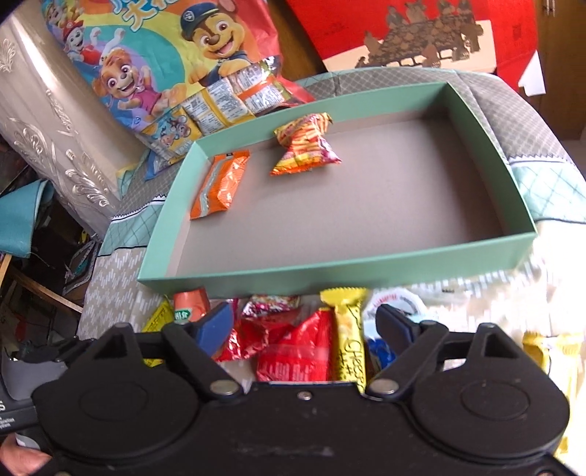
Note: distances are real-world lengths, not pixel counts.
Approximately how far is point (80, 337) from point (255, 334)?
40.2 centimetres

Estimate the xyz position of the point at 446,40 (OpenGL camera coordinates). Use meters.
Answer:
(0.266, 0.374, -0.351)

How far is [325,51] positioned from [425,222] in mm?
365

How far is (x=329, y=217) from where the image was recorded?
28.8 centimetres

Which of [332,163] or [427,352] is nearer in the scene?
[427,352]

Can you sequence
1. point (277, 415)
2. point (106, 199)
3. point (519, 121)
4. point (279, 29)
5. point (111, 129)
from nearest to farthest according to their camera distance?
point (277, 415), point (519, 121), point (279, 29), point (111, 129), point (106, 199)

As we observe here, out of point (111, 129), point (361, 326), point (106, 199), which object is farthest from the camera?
point (106, 199)

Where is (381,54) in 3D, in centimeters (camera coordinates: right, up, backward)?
(14.3, 34.4, -39.8)

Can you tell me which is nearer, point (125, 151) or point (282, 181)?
point (282, 181)

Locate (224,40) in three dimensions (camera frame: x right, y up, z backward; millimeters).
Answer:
(-131, 334, -348)

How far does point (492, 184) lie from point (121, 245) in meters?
0.549

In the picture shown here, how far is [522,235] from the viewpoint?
5.93 inches

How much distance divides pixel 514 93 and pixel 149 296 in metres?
0.651

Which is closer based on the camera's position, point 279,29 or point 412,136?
point 412,136

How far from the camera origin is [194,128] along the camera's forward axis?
0.441 m

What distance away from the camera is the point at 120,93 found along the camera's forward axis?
14.29 inches

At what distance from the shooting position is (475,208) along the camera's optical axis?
23.3cm

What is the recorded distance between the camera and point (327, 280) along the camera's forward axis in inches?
8.59

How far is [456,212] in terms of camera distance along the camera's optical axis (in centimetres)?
23.9

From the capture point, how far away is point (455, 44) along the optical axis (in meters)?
0.352

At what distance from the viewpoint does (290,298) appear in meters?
0.254

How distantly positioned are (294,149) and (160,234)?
19.2 cm

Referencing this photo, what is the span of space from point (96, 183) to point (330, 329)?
658 millimetres
